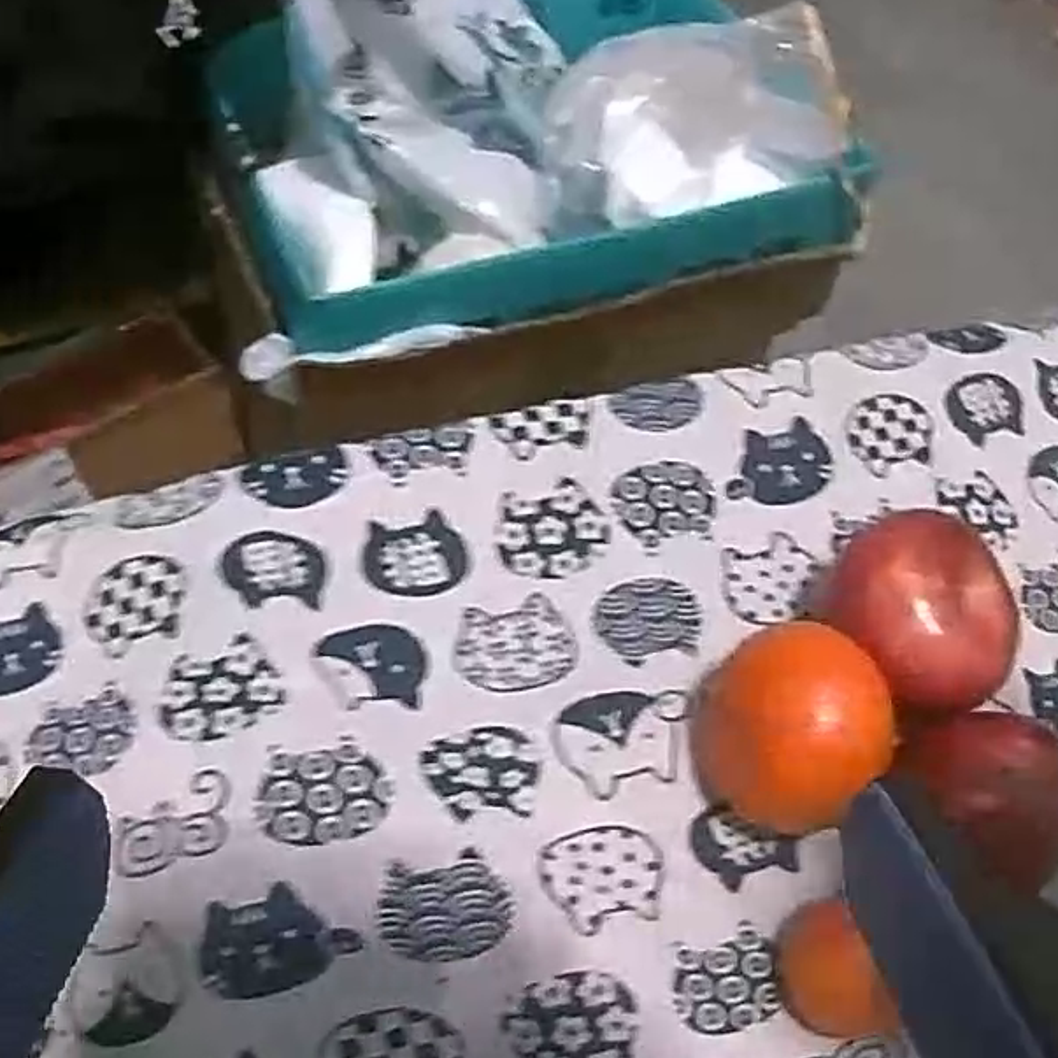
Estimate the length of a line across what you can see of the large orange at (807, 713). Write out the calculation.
True span ≈ 6.6 cm
Endpoints: (716, 804), (868, 653)
Span in the image = √((868 − 716)² + (804 − 653)²) = 214 px
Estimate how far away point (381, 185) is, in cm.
58.5
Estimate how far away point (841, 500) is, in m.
0.41
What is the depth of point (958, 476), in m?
0.42
